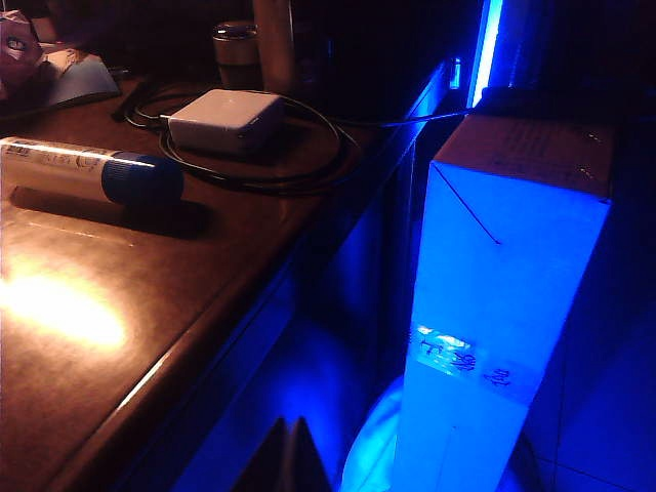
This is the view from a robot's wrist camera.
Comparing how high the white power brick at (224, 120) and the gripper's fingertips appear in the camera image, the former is higher.
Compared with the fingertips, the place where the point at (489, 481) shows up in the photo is lower.
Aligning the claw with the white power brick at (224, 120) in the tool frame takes 9.3 centimetres to the left and 3.8 centimetres down.
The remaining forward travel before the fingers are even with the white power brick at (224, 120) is 33.7 centimetres.
